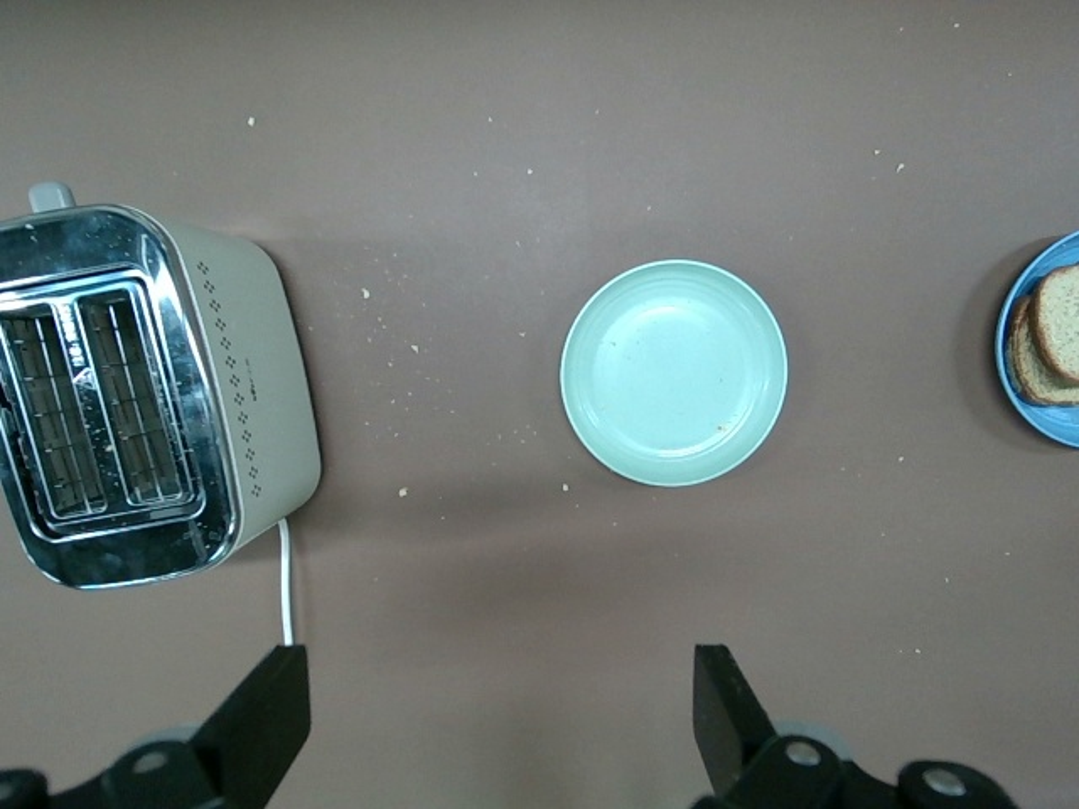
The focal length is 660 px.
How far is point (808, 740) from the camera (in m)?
0.107
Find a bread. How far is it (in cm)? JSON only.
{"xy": [1054, 304], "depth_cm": 53.9}
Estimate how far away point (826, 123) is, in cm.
56.1
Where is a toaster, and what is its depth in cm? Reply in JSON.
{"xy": [159, 420], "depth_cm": 44.0}
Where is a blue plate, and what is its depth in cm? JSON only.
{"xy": [1054, 420], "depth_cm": 58.2}
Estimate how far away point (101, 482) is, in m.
0.426
